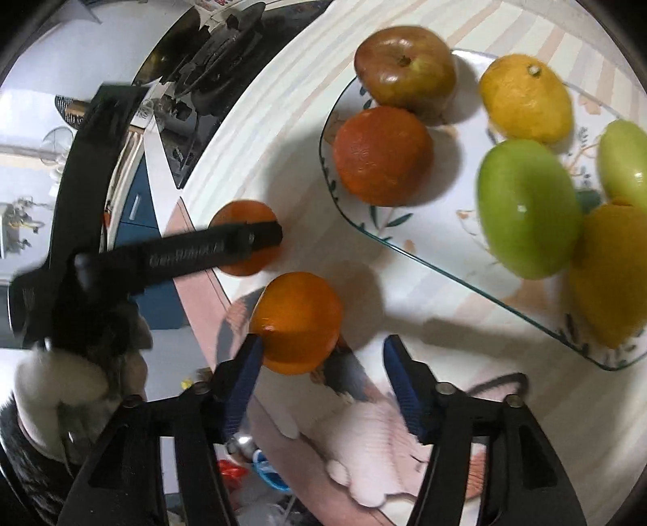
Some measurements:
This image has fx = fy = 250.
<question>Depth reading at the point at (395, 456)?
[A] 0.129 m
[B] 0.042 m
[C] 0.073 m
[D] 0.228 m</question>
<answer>A</answer>
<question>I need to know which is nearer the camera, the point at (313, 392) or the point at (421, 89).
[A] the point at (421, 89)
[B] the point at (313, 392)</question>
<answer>A</answer>
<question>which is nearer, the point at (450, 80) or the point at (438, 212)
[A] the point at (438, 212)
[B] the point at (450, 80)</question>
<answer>B</answer>
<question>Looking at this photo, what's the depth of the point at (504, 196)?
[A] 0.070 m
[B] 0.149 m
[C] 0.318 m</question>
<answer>A</answer>
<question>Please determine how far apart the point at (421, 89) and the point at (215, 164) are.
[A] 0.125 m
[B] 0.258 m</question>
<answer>B</answer>
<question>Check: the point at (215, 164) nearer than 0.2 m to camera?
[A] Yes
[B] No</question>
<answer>B</answer>
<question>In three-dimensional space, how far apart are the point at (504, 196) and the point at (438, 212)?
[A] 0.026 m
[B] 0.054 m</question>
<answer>B</answer>
